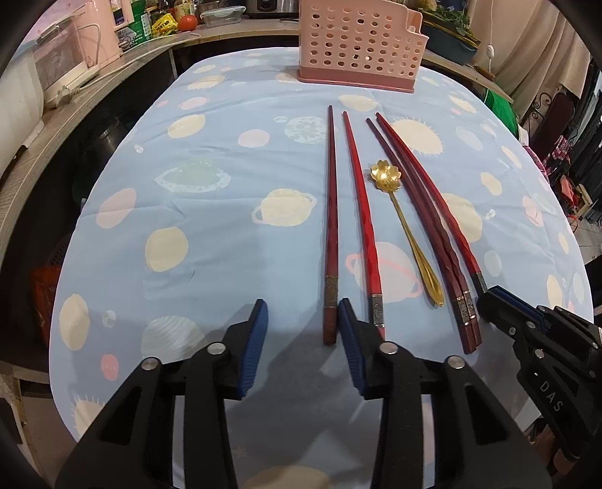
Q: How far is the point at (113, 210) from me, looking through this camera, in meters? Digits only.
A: 0.155
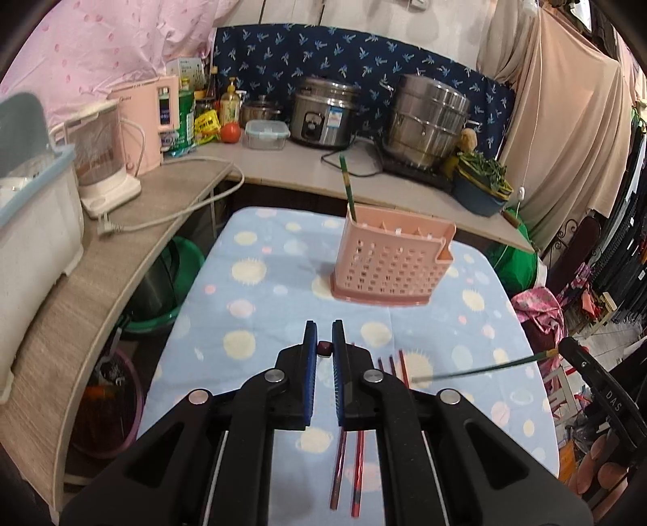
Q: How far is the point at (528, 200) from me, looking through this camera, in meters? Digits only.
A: 1.002
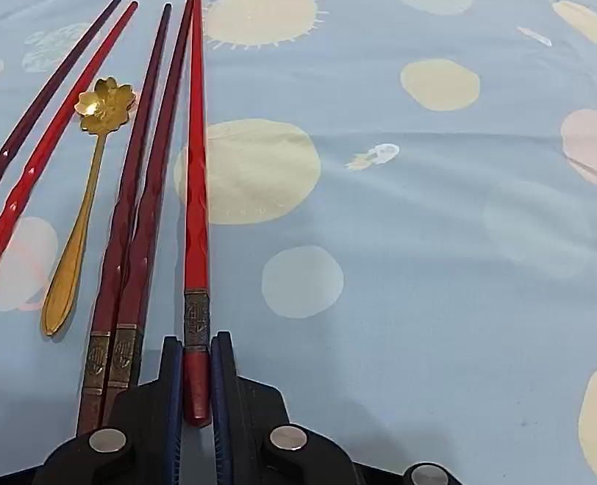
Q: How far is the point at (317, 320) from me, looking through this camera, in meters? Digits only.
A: 0.131
